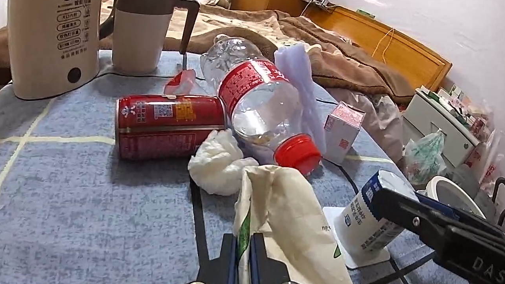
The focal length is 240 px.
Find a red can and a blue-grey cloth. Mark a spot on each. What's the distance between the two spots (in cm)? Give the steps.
Red can: pixel (154, 126), depth ~ 16.1 cm
Blue-grey cloth: pixel (83, 229), depth ~ 12.8 cm
Difference in the image plane ~ 7.9 cm
Depth difference = 16.1 - 12.8 = 3.3 cm
Total distance = sqrt(difference in the image plane**2 + depth difference**2) = sqrt(7.9**2 + 3.3**2) = 8.6 cm
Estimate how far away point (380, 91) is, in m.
0.869
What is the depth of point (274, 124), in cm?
17.0
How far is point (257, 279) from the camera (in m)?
0.084
